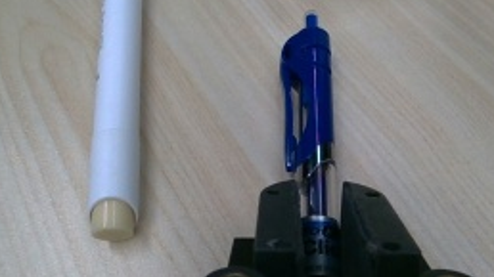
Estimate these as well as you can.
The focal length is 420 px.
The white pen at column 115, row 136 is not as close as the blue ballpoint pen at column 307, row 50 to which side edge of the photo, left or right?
right
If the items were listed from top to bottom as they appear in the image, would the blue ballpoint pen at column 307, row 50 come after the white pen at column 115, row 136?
no
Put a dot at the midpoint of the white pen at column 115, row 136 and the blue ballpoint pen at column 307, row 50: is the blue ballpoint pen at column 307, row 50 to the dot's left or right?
right
